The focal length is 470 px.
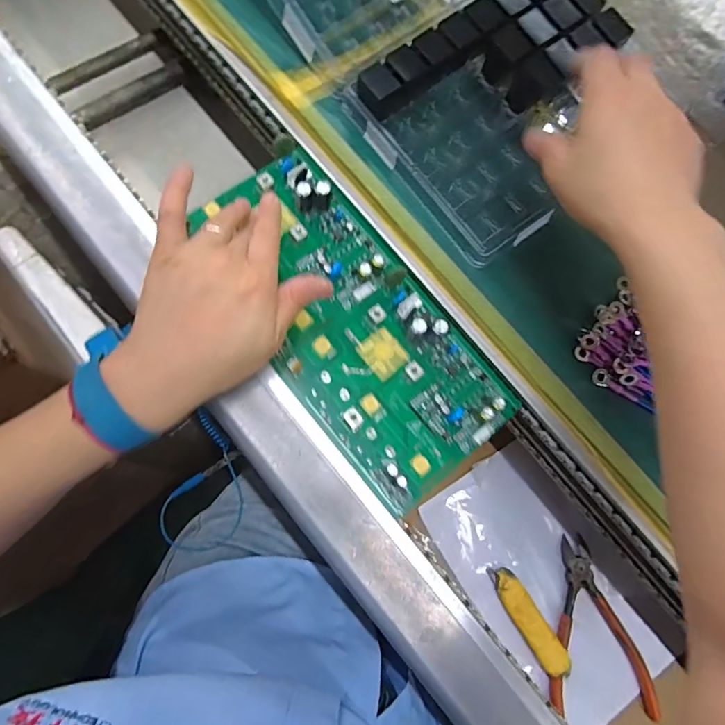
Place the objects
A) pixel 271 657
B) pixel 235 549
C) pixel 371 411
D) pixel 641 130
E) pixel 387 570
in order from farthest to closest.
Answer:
pixel 235 549, pixel 271 657, pixel 371 411, pixel 387 570, pixel 641 130

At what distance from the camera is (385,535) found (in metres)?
0.289

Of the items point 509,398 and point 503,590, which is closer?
point 509,398

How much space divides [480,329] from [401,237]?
9.0 centimetres

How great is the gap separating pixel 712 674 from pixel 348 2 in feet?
1.561

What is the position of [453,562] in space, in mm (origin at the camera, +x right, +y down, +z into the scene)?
(77, 170, 396)

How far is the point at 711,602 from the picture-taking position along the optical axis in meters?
0.203

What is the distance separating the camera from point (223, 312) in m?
0.258

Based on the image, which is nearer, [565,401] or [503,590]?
[565,401]

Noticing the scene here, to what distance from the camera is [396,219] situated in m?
0.343

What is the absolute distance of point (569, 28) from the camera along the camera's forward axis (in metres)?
0.348

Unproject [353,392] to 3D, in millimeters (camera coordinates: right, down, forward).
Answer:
(-6, 20, 322)

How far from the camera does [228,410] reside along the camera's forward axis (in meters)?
0.297

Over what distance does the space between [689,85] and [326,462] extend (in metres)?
0.439

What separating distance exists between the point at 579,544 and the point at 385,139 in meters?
0.379

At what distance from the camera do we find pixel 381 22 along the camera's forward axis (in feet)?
1.213

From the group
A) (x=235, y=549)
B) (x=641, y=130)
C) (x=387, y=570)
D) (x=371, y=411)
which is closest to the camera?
(x=641, y=130)

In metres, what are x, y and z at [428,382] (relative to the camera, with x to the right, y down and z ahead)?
(0.047, 0.015, 0.330)

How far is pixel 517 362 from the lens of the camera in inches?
13.20

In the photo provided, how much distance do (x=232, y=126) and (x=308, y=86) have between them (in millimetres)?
146

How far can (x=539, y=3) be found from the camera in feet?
1.149

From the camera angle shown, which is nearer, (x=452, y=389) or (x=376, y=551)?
(x=376, y=551)

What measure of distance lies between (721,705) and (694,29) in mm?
461
